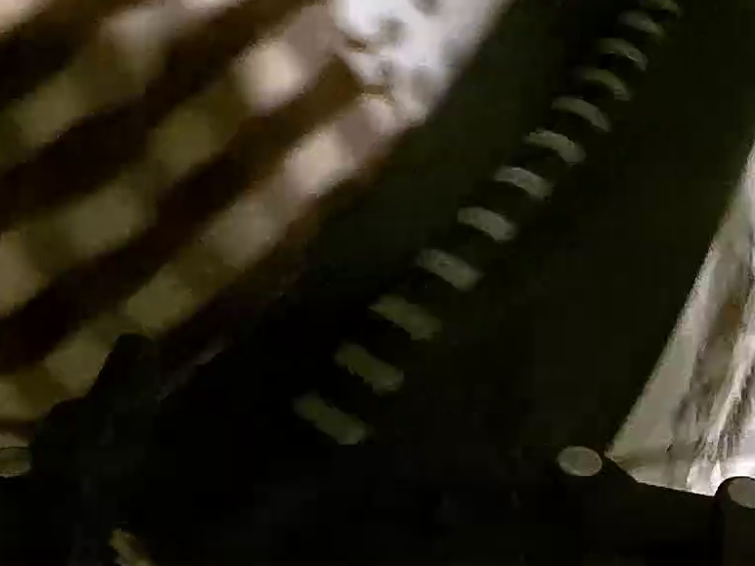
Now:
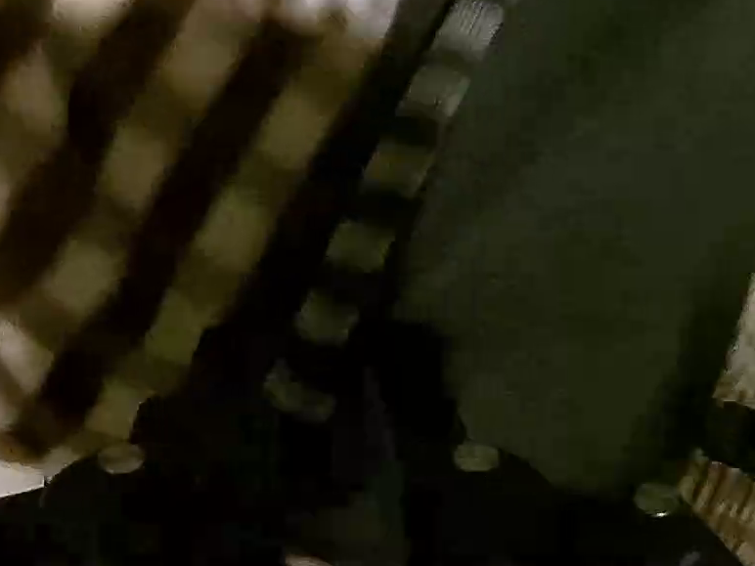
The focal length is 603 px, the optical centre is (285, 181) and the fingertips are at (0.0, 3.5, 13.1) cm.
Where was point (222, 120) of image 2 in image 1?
[267, 135]
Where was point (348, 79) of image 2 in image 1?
[378, 143]
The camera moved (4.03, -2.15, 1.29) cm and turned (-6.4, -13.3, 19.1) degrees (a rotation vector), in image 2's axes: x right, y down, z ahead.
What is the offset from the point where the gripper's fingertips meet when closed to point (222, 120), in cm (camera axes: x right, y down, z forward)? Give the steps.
Match in image 1: (267, 135)
Lens distortion: small
Without the rotation = (267, 135) rotated by (6.4, 13.3, -19.1) degrees = (381, 51)
Parallax in x = 381 - 222 = 159 px
Pixels from centre = 381 - 285 = 96 px
Depth = (focal length × move right - pixels from centre × move ahead) / parallax = (603 × 4.03 - 96 × 1.29) / 159 = (2430.09 - 123.84) / 159 = 2306.25 / 159 = 14.5 cm
Right of the camera = (x - centre x) × depth / focal length = (222 - 285) × 14.5 / 603 = -1.5 cm
Down from the camera = (y - centre y) × depth / focal length = (120 - 181) × 14.5 / 603 = -1.5 cm
From the fingertips = (right, down, depth) - fingertips = (-1.5, -1.5, 14.5) - (0.0, 3.5, 13.1) = (-1.5, -5.0, 1.4) cm
Is that point where the fingertips would close? no
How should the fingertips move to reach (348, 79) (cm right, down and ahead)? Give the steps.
Match in image 1: (378, 143)
Lens distortion: small
Without the rotation = (378, 143) rotated by (6.4, 13.3, -19.1) degrees = (498, 16)
Parallax in x = 498 - 348 = 150 px
Pixels from centre = 498 - 285 = 213 px
Depth = (focal length × move right - pixels from centre × move ahead) / parallax = (603 × 4.03 - 213 × 1.29) / 150 = (2430.09 - 274.77) / 150 = 2155.32 / 150 = 14.4 cm
Right of the camera = (x - centre x) × depth / focal length = (348 - 285) × 14.4 / 603 = 1.5 cm
Down from the camera = (y - centre y) × depth / focal length = (79 - 181) × 14.4 / 603 = -2.4 cm
From the fingertips = (right, down, depth) - fingertips = (1.5, -2.4, 14.4) - (0.0, 3.5, 13.1) = (1.5, -5.9, 1.3) cm
Is that point where the fingertips would close? no
